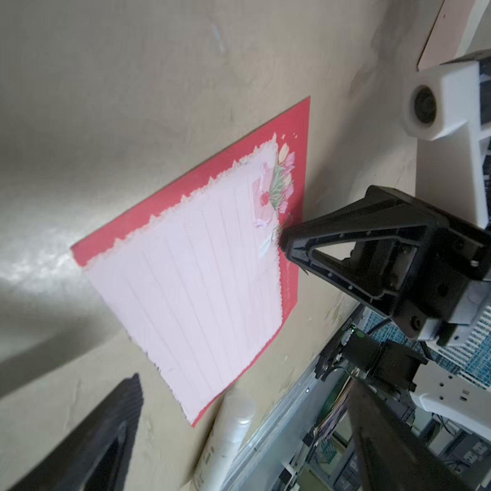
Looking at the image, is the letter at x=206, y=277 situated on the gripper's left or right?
left
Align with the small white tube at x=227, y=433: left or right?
left
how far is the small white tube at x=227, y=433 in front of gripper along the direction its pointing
about 6.3 centimeters
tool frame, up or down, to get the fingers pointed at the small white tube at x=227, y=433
down
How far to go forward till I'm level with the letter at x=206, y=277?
about 5.0 centimeters
